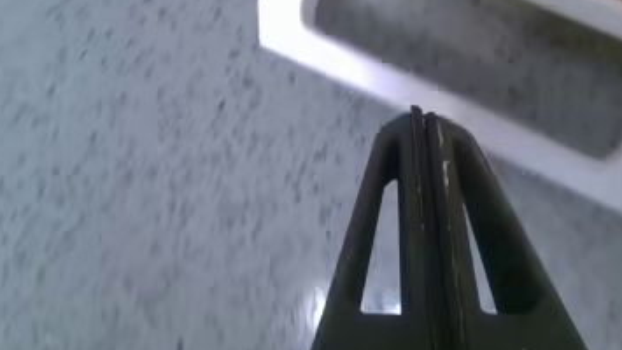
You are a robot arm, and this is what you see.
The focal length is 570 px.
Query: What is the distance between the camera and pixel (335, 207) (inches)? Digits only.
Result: 9.3
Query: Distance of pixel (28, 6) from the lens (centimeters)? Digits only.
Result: 27.8
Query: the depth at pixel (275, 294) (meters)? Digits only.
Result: 0.247
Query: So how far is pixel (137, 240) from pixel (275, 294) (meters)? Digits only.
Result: 0.069
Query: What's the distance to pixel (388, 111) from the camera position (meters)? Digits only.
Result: 0.228
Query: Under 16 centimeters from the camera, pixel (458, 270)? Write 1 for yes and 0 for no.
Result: 1
